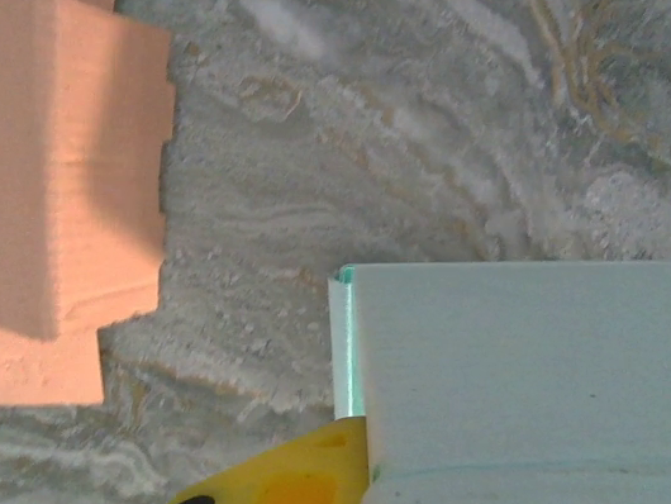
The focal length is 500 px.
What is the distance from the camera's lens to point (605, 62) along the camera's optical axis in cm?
19.3

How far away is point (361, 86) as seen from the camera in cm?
18.6

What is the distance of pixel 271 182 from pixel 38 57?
7.9cm

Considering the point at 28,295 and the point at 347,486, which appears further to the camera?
the point at 28,295

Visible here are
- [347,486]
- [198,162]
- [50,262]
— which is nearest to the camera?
[347,486]

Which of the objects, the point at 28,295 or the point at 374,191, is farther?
the point at 374,191

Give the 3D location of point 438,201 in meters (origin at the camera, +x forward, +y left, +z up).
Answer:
(0.194, -0.041, 0.020)

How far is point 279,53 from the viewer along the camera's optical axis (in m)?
0.18

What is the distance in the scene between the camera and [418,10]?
0.18 m

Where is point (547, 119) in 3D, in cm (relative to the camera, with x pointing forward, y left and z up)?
(19.4, -8.5, 5.3)

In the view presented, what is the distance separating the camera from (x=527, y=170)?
0.642 ft

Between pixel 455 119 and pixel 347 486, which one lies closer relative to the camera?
pixel 347 486

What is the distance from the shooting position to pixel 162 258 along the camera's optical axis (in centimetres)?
18.5

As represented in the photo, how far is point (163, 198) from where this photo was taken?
184mm

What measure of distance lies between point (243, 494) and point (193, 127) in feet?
0.48

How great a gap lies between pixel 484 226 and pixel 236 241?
97 mm

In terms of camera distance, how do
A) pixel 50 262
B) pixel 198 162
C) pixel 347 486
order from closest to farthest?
pixel 347 486
pixel 50 262
pixel 198 162

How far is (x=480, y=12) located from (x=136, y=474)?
22.2 cm

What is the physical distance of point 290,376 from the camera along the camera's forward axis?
197 millimetres

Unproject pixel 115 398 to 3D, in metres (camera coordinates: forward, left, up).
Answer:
(0.191, 0.083, -0.055)

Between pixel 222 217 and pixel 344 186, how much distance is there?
0.05 m

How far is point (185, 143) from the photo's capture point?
0.18 metres

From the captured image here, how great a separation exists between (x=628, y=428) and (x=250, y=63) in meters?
0.16
